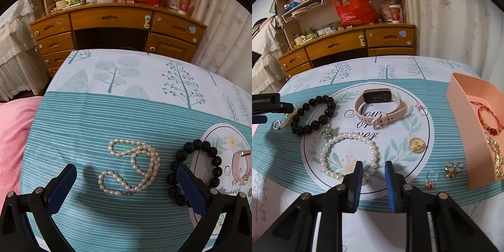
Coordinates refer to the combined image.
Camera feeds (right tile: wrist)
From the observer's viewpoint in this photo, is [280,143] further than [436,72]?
No

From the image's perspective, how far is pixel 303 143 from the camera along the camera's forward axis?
0.520 ft

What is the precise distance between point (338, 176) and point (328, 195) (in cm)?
6.6

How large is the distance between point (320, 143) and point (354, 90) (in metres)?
0.120

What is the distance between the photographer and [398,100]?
0.166 meters

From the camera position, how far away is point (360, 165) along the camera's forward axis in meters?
0.106

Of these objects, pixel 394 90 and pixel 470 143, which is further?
pixel 394 90

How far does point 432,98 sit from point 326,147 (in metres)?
0.186

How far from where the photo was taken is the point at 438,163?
0.401 feet

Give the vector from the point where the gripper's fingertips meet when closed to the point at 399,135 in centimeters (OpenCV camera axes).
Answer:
(3.1, -3.2, 2.4)

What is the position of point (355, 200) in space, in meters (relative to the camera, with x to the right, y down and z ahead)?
(-0.014, 0.048, 0.064)

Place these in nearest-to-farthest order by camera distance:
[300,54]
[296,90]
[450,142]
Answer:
[450,142]
[296,90]
[300,54]

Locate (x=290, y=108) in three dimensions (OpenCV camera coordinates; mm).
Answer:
(-151, -33, 165)

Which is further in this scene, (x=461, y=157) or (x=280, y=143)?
(x=280, y=143)

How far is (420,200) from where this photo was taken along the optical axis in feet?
0.197

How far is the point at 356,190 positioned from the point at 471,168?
130mm

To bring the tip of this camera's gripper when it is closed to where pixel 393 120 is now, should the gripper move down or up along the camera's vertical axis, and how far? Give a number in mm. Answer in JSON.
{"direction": "up", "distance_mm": 52}

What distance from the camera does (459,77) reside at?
162 mm

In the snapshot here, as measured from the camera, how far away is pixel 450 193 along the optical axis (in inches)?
3.91

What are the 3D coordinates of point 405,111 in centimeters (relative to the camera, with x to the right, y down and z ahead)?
(3.7, -2.1, 16.1)

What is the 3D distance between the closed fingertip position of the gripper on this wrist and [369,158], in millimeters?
13

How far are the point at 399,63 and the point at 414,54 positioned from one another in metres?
0.638

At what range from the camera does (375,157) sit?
13.5 cm

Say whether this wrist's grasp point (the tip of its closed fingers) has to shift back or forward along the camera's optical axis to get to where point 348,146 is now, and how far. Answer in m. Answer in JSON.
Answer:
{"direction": "forward", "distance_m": 0.022}

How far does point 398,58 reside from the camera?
297mm

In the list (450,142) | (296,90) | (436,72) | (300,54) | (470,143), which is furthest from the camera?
(300,54)

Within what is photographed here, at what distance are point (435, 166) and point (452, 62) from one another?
1.141 feet
